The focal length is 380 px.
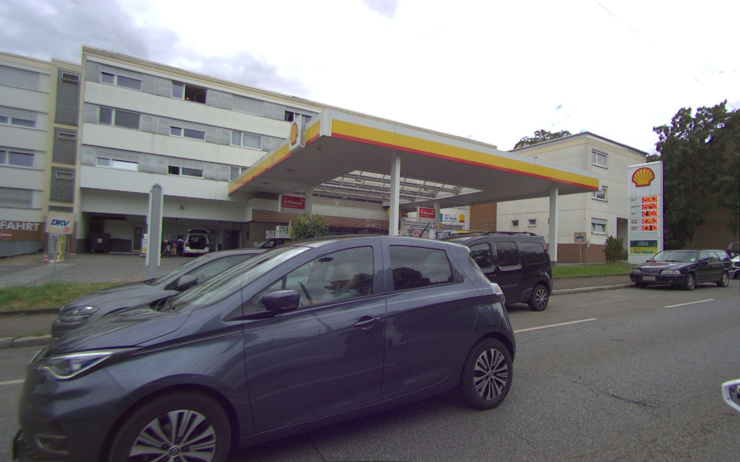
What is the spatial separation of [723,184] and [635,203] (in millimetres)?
24992

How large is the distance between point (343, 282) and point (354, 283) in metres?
0.12

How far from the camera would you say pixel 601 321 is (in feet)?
24.4

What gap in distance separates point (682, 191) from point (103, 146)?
53043mm

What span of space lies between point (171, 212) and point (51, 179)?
26.0ft

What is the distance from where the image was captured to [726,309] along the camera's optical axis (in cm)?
863

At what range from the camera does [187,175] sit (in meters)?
27.6

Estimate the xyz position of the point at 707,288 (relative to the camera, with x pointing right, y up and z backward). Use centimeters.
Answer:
(1120, -177, -1271)

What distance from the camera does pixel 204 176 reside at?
92.7 ft

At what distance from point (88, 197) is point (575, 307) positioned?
2969 cm

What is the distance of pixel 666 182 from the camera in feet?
136

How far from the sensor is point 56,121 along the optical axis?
87.5 ft

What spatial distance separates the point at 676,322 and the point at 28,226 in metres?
35.5

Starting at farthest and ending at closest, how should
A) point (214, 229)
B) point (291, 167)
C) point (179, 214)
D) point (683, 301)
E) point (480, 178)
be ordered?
1. point (214, 229)
2. point (179, 214)
3. point (480, 178)
4. point (291, 167)
5. point (683, 301)

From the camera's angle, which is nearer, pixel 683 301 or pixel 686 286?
pixel 683 301

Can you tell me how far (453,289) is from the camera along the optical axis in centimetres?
342

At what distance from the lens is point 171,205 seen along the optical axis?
28.3 metres

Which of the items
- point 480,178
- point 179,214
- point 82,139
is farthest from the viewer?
point 179,214

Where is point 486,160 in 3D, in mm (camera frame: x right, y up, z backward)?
(5023, 3099, -16716)

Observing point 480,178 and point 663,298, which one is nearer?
point 663,298

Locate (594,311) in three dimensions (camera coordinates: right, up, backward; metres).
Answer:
(5.02, -1.70, -8.61)

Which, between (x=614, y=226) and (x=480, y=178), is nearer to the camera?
(x=480, y=178)

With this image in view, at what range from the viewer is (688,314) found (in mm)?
8121
